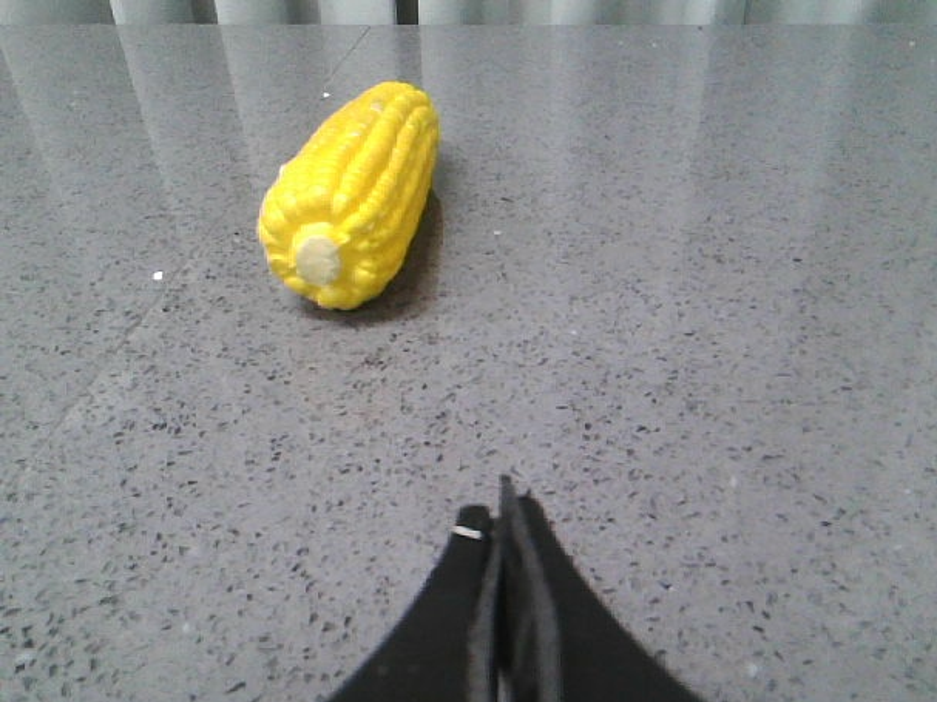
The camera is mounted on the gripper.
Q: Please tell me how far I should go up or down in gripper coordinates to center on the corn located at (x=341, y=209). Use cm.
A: up: 3.0
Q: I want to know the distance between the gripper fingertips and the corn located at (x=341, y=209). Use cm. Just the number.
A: 15.0
